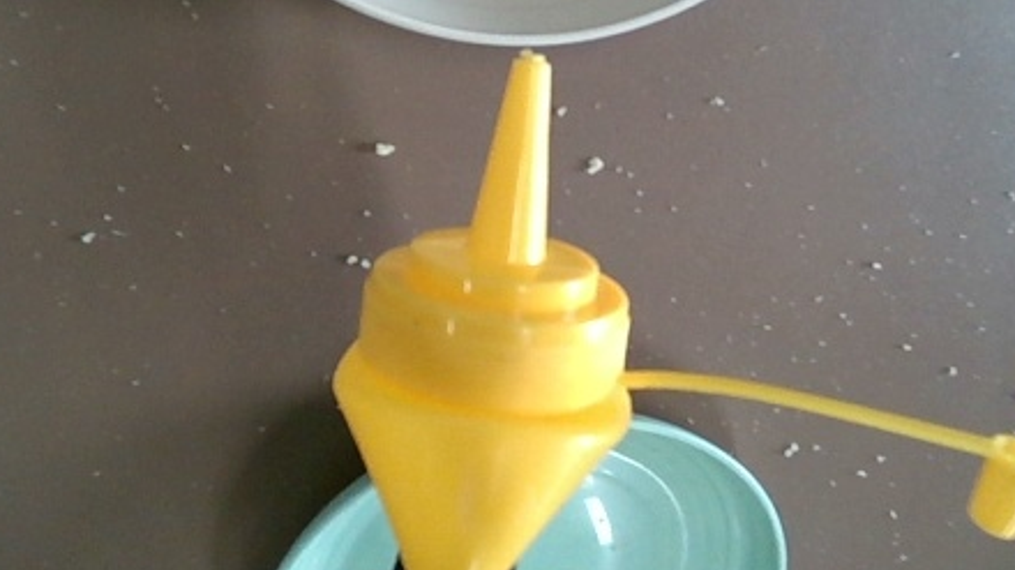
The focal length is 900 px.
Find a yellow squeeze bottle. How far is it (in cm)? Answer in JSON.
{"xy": [480, 391], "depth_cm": 11.8}
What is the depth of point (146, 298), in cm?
25.9
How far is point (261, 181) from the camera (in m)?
0.252
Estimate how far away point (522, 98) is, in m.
0.130
